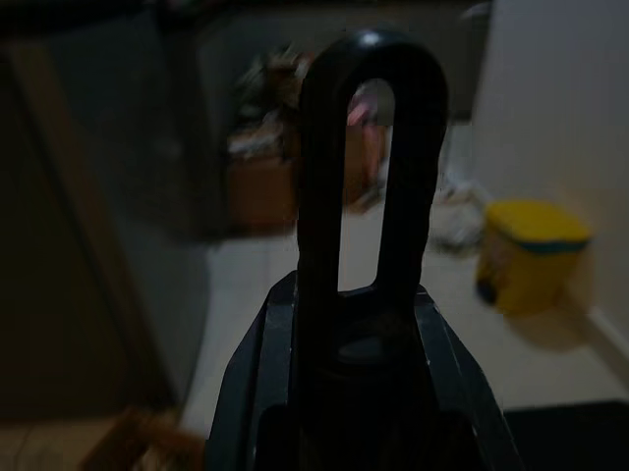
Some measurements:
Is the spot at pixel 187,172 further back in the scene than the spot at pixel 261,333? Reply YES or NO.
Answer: YES.
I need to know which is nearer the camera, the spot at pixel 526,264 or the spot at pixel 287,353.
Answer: The spot at pixel 287,353.
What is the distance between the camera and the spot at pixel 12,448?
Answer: Roughly 79.9 cm.
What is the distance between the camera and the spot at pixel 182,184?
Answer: Roughly 92.8 cm.
